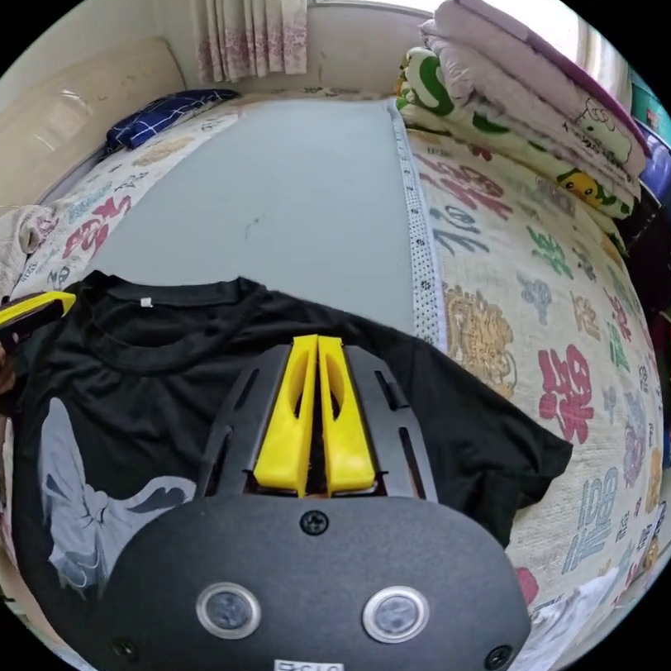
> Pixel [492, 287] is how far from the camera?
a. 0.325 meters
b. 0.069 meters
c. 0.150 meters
a
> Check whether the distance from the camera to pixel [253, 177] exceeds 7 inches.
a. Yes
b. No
a
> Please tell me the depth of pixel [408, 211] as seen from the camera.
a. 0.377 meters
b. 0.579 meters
a
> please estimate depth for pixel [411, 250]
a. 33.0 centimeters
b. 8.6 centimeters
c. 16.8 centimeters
a
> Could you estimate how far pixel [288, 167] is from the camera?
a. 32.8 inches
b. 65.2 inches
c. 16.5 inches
c
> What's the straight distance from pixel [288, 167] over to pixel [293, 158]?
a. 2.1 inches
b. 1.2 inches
a
